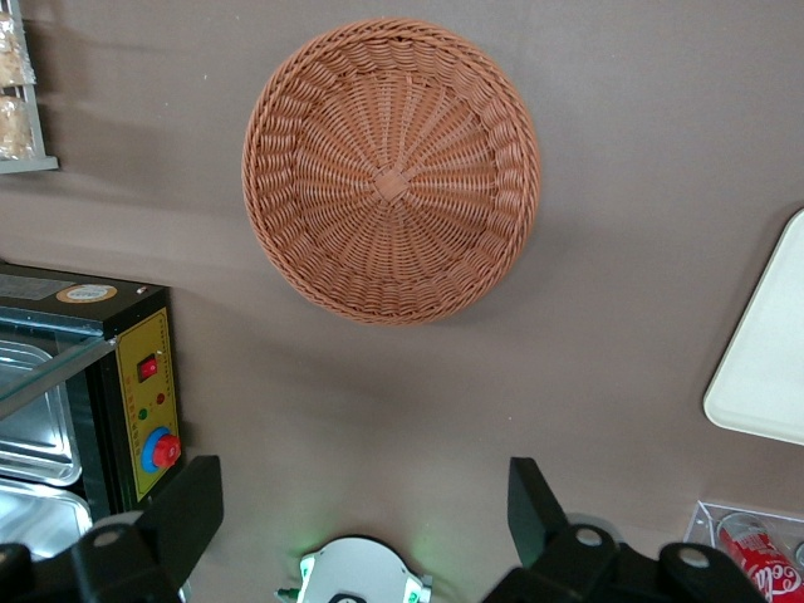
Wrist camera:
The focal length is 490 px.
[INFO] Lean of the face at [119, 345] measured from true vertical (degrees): 0°
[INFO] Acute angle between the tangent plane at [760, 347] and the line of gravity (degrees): 90°
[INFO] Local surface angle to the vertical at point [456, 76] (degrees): 30°
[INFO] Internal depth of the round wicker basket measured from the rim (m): 0.04 metres
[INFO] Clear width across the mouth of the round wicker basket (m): 0.27 metres
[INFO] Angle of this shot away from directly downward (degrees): 22°
